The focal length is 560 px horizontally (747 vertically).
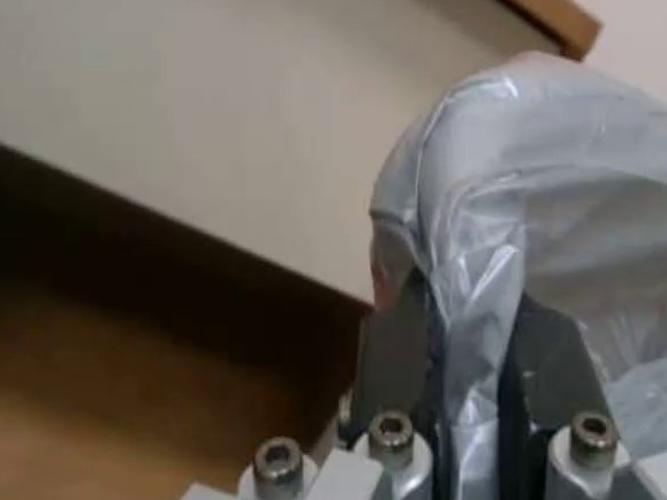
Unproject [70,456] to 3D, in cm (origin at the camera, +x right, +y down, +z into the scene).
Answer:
(-20.4, 12.2, 46.3)

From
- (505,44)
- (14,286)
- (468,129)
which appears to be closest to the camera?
(468,129)

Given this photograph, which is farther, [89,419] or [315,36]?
[89,419]

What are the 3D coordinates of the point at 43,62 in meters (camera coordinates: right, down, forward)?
(-0.126, -0.061, 0.271)

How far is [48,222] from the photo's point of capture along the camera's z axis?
629 mm

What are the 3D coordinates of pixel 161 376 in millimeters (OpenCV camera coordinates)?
(-161, 91, 557)

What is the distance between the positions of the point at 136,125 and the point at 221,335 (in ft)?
1.191

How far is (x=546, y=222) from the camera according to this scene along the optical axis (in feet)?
0.428

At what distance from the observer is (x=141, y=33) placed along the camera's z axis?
0.267m

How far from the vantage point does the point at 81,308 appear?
575 millimetres

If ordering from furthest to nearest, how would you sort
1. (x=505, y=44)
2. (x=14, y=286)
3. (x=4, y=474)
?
(x=14, y=286) > (x=4, y=474) > (x=505, y=44)

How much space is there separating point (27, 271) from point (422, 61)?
46.3 centimetres

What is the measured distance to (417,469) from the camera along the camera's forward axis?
90mm

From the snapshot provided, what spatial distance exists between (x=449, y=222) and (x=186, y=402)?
47.1 cm

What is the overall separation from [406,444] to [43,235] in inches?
24.12

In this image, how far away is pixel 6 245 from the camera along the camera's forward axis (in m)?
0.591

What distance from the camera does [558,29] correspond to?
0.805ft

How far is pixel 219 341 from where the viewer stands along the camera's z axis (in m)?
0.619

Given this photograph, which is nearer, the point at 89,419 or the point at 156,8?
the point at 156,8

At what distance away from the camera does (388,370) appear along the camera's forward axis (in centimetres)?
10.6

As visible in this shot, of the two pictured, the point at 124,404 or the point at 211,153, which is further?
the point at 124,404

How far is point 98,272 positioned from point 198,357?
12.7cm

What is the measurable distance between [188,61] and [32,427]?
0.310 metres
